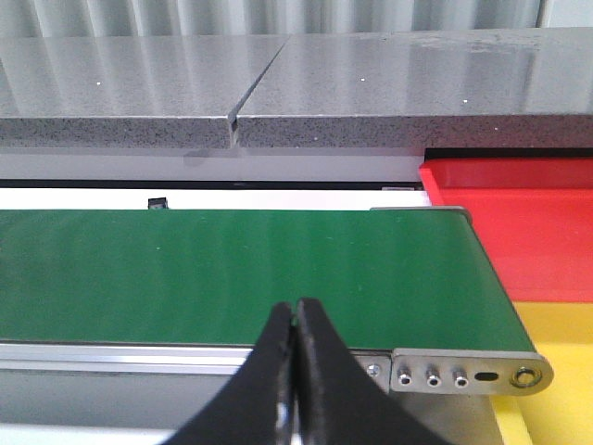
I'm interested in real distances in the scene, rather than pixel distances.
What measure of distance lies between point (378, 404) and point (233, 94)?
55.9 centimetres

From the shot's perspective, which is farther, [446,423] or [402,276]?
[402,276]

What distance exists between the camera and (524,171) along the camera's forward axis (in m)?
0.520

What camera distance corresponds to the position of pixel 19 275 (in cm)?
31.0

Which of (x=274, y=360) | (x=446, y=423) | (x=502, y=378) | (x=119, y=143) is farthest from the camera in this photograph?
(x=119, y=143)

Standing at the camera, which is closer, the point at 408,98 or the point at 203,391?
the point at 203,391

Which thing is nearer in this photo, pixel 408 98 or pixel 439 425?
pixel 439 425

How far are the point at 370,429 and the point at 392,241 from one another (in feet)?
0.893

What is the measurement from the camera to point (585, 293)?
0.326 m

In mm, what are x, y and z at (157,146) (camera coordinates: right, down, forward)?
(-159, -77, 537)

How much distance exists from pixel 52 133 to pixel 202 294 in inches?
14.64

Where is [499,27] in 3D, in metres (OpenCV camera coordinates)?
(0.457, -0.408, 1.020)

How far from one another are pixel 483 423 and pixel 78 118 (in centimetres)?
50.0

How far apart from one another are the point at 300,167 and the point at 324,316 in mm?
461

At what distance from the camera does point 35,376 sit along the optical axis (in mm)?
266

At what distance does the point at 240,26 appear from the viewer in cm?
105.7

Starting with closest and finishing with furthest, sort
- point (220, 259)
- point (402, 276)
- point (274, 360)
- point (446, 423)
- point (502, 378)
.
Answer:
point (274, 360)
point (502, 378)
point (446, 423)
point (402, 276)
point (220, 259)

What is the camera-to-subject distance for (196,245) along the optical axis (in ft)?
1.097

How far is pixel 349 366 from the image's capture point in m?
0.082

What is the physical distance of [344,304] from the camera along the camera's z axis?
272 millimetres

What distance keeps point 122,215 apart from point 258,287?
0.153 meters

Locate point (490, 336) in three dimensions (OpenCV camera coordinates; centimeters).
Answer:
(10.5, 6.7, 24.4)

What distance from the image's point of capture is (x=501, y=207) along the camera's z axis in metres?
0.501
